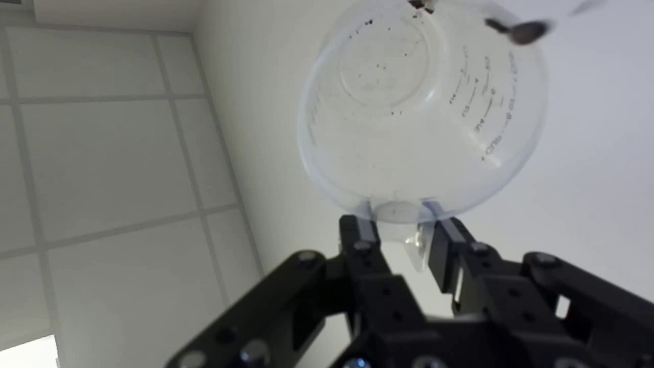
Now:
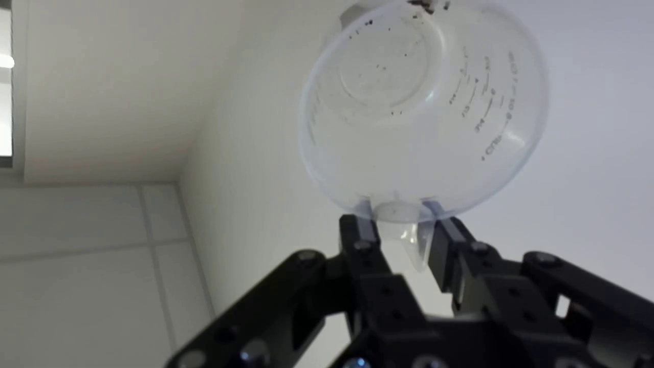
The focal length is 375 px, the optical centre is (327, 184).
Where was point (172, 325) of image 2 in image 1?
[195, 176]
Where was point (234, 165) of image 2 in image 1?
[255, 24]
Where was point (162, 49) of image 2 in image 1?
out of view
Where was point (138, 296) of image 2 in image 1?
[162, 147]
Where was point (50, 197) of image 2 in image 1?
[66, 40]
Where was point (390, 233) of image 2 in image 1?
moved
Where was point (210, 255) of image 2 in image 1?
[228, 116]
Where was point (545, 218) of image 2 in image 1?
[568, 121]
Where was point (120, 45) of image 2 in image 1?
out of view
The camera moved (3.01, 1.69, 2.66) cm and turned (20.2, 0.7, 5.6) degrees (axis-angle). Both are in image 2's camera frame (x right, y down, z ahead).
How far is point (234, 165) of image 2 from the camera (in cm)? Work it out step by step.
In image 1: (255, 24)
Lens distortion: small
With the camera's turn undone = (255, 24) rotated by (-20.2, -0.7, -5.6) degrees = (248, 172)
Parallax in x = 248 - 234 = 14 px
Pixels from centre = 248 - 327 = -79 px
Depth = (focal length * move right - pixels from centre * move ahead) / parallax = (375 * 3.01 - (-79) * 2.66) / 14 = (1128.75 - (-210.14)) / 14 = 1338.89 / 14 = 95.6 cm
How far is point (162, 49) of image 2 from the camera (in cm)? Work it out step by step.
In image 1: out of view, so can't triangulate
Depth by eye ~ 85.4 cm
